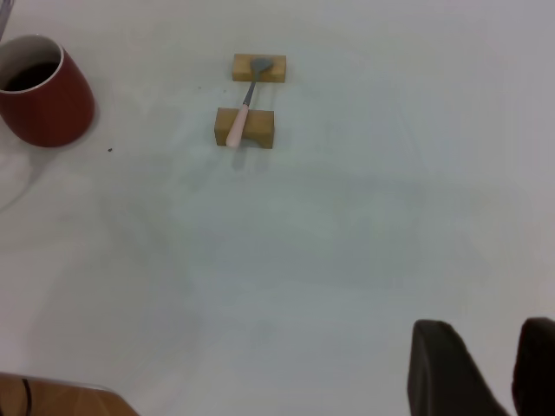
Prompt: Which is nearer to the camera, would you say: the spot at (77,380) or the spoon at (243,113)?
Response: spot at (77,380)

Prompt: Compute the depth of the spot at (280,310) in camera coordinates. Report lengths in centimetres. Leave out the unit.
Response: 47.4

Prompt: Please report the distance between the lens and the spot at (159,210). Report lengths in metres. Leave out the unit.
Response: 0.523

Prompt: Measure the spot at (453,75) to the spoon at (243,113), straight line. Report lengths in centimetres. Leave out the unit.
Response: 25.0

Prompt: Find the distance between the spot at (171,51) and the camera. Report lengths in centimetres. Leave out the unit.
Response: 62.3

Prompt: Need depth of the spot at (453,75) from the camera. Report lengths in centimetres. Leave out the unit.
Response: 60.8

